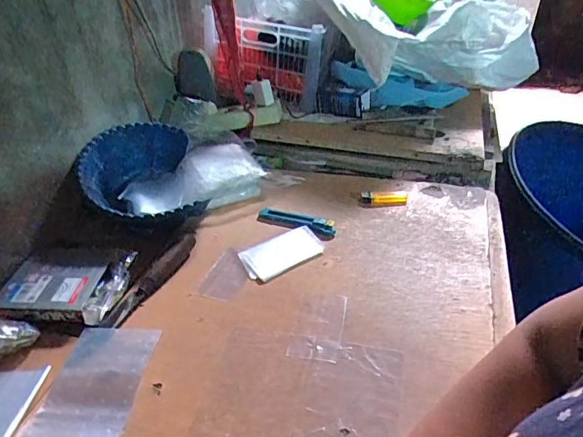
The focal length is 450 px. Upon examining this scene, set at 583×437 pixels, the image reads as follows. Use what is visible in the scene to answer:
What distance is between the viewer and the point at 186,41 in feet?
3.186

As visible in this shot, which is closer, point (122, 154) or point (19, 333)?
point (19, 333)

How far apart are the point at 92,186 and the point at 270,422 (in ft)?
1.637

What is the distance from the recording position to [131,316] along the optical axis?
0.627m

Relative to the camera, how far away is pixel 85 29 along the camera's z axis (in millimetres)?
731

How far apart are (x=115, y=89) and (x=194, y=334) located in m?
0.493

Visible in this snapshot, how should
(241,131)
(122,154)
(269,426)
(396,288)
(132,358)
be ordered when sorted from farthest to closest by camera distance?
(241,131)
(122,154)
(396,288)
(132,358)
(269,426)

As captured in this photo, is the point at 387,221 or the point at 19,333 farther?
the point at 387,221

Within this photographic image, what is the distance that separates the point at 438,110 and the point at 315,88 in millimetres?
285

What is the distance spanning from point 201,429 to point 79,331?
9.42 inches

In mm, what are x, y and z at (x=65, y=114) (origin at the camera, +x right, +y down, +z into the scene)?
(-366, -168, 736)

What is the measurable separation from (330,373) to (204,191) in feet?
1.369

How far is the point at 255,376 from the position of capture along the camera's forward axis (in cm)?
54.3

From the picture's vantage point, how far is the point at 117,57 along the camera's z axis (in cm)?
81.6

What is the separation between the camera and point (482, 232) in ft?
2.395

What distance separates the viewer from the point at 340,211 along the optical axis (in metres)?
0.809

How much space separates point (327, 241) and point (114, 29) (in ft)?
1.700

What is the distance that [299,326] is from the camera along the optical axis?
0.599m

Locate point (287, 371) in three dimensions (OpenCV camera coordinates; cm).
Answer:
(-0.4, 18.3, 54.5)

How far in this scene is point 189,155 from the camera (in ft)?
2.953

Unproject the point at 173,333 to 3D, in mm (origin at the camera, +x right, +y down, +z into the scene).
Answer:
(-157, 153, 604)

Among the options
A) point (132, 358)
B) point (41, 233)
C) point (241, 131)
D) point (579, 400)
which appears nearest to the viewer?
point (579, 400)
